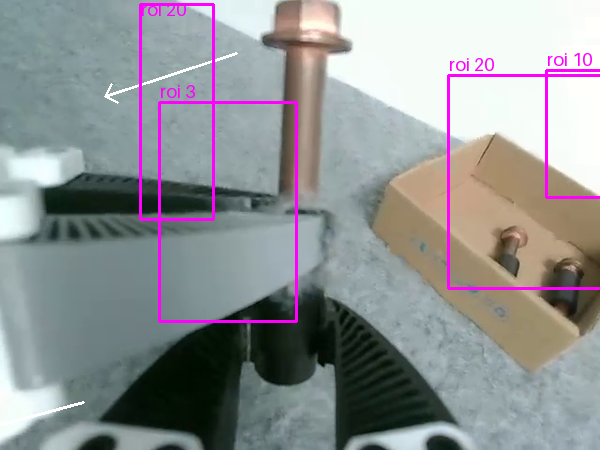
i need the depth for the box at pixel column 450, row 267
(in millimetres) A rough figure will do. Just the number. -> 296
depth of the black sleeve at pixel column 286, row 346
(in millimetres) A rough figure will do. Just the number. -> 112
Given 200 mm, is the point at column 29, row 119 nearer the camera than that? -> No
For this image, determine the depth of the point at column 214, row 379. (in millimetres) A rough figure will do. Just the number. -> 87
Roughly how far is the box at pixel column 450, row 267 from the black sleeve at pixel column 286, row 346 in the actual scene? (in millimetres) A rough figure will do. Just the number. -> 211
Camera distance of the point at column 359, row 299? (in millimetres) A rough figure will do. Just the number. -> 295
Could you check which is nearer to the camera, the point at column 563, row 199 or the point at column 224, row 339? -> point at column 224, row 339
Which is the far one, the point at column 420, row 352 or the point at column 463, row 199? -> point at column 463, row 199
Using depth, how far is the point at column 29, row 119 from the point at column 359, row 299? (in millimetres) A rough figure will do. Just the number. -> 329
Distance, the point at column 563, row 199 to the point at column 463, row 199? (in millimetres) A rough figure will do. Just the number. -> 81
